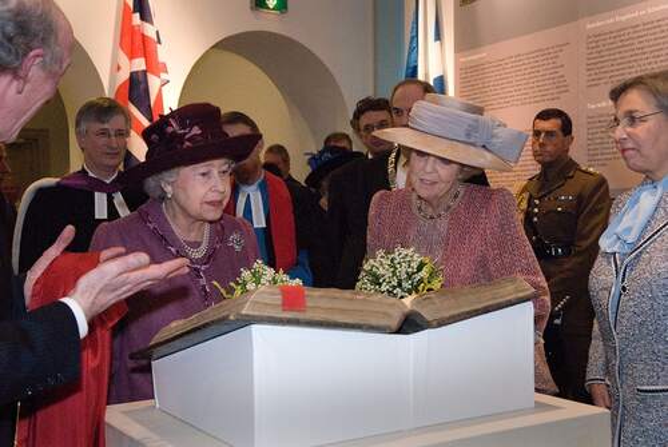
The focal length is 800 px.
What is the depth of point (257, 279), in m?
1.841
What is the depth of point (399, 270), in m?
1.807
